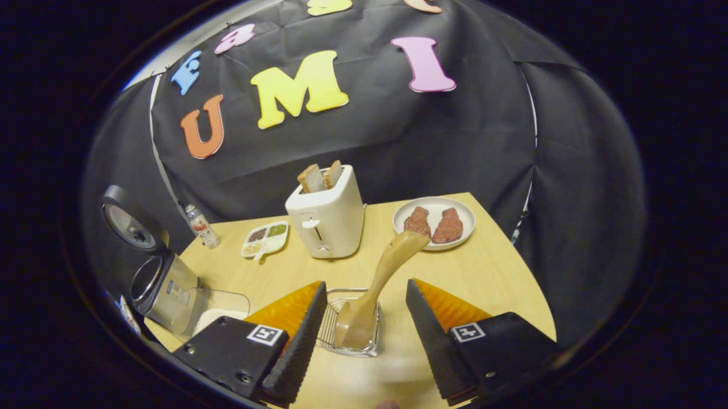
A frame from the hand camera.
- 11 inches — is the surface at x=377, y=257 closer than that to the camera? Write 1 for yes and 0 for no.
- 0
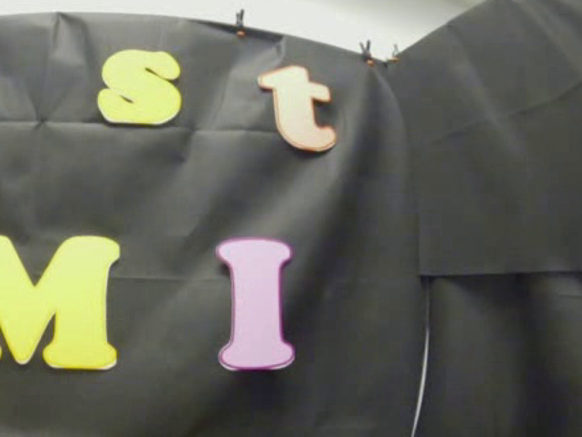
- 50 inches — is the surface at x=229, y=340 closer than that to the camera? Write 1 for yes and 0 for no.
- 1
